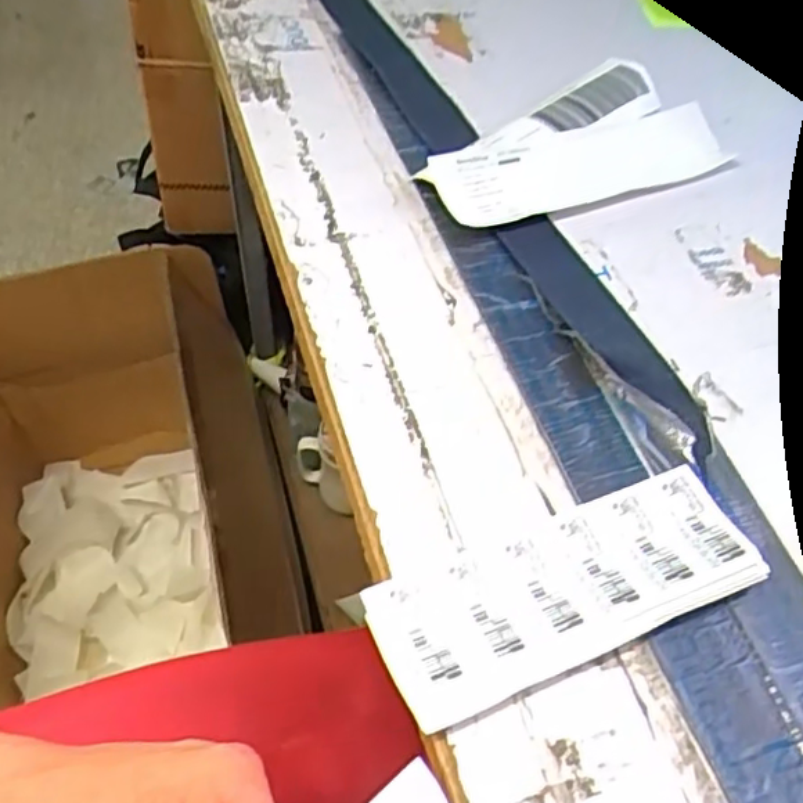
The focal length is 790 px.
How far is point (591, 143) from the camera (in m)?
0.50
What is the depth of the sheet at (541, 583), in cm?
31.3
